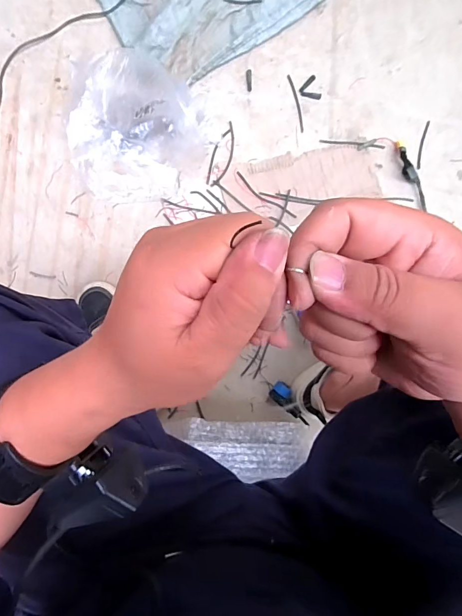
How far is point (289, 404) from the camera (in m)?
0.704
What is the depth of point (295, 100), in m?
0.730
